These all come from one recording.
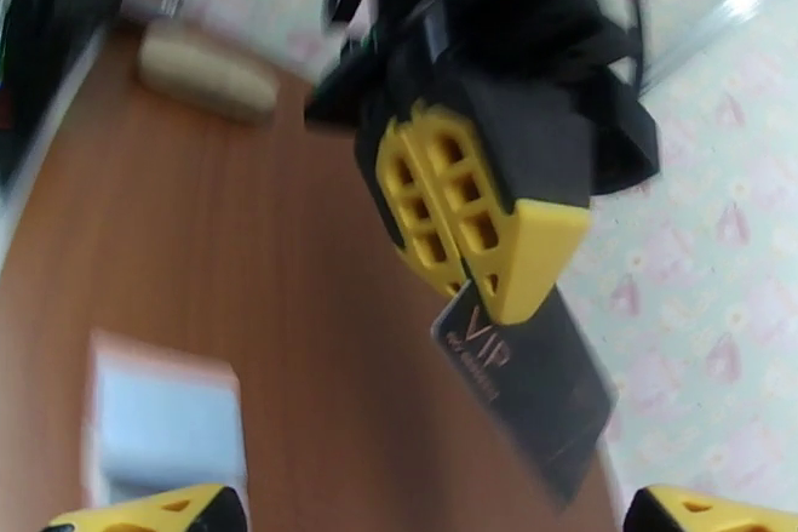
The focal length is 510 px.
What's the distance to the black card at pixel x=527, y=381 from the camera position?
Roughly 14.4 cm.

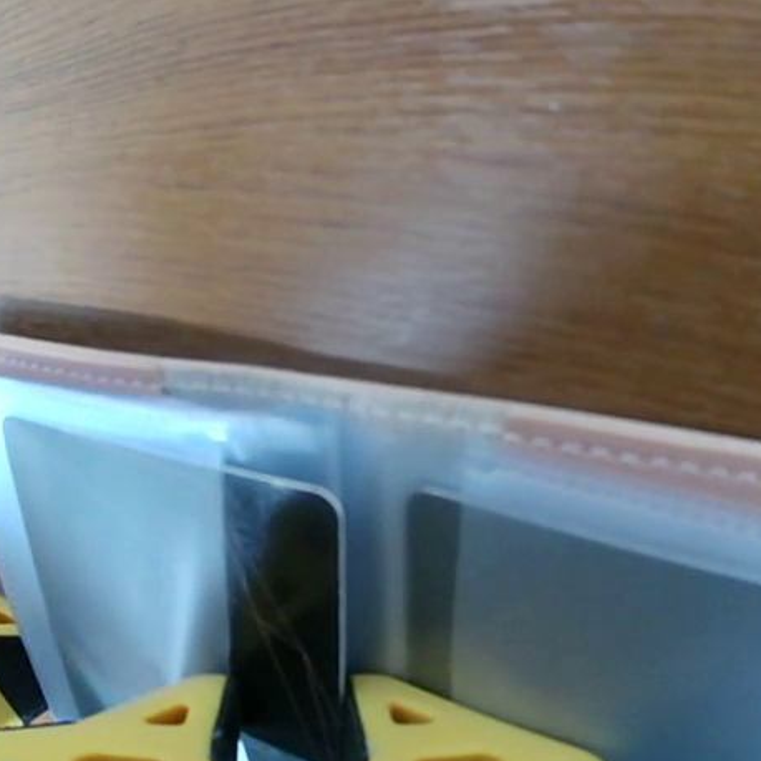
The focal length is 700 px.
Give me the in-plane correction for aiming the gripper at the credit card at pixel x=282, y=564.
0.5 cm to the left and 2.8 cm up should do it.

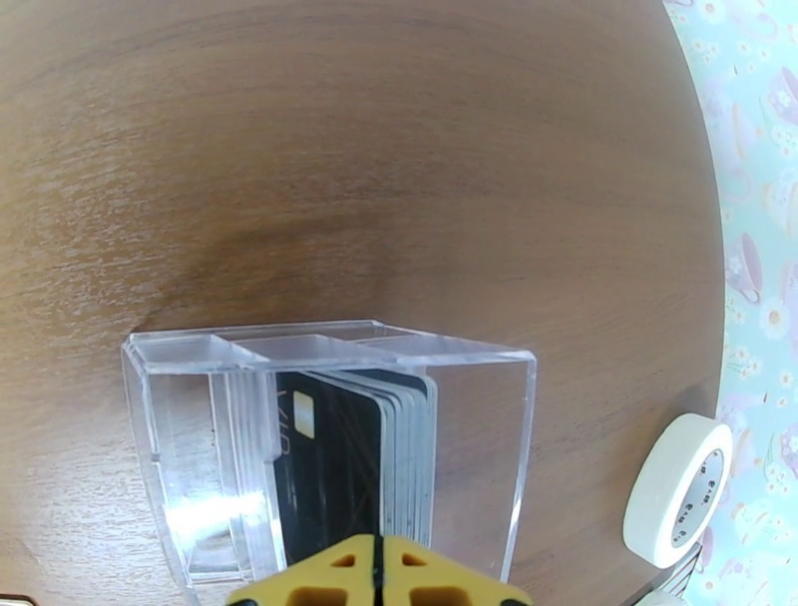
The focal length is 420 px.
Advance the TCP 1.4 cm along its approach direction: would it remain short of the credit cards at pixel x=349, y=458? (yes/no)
yes

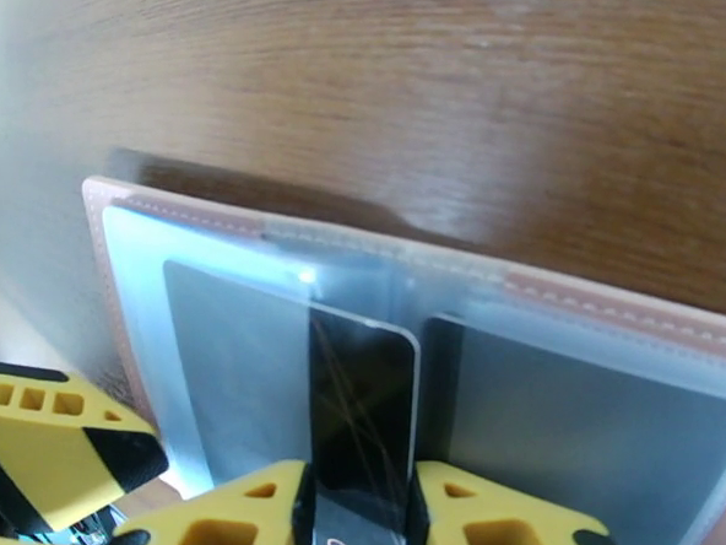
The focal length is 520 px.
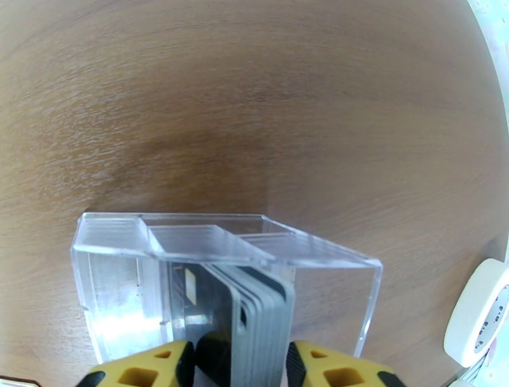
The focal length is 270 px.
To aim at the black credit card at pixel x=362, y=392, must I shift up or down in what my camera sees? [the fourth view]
In the picture, up.

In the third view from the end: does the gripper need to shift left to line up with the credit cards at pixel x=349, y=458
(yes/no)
yes

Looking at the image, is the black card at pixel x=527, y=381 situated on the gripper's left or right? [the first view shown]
Right, as far as I can tell.

